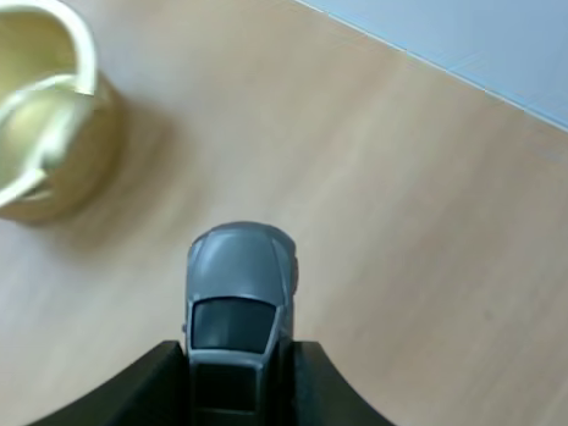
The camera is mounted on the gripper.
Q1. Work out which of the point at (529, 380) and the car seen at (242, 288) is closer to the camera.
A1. the car seen at (242, 288)

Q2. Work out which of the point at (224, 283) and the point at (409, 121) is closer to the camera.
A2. the point at (224, 283)

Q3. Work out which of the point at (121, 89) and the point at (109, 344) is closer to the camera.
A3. the point at (109, 344)

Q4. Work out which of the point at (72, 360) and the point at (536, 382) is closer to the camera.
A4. the point at (536, 382)

